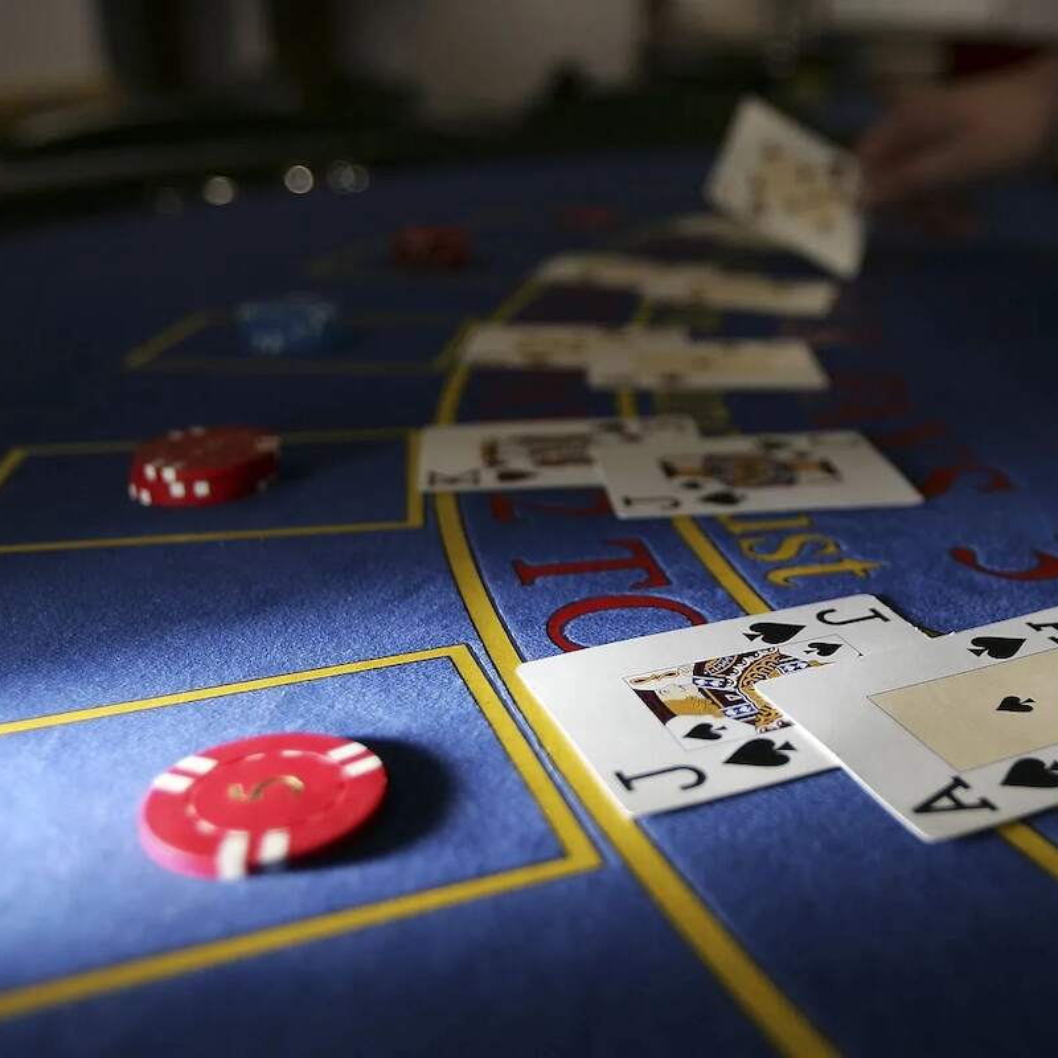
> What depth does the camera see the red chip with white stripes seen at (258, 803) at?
27.3cm.
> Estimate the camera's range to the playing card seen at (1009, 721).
30.9cm.
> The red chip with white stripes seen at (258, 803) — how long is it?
3.9cm.
